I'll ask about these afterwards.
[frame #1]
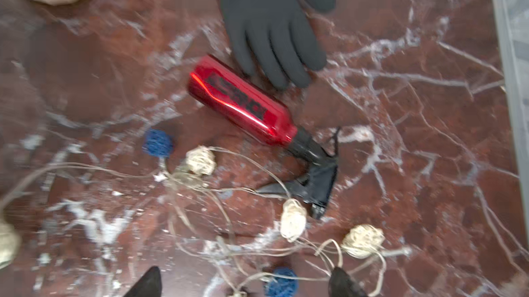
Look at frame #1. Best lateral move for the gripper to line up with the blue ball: left.
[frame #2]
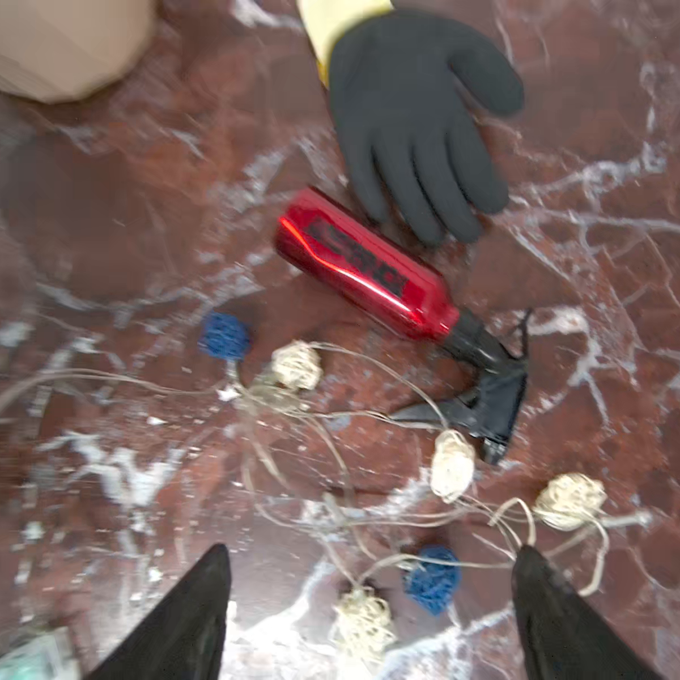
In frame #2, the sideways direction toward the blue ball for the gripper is left.
